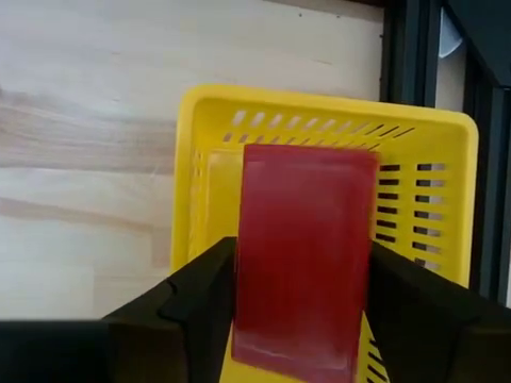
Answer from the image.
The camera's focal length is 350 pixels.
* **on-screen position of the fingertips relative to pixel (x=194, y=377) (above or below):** above
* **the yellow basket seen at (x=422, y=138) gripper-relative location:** 2.2 inches right, then 1.0 inches up, then 2.0 inches forward
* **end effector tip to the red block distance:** 0.8 inches
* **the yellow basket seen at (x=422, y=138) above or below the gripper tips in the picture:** above
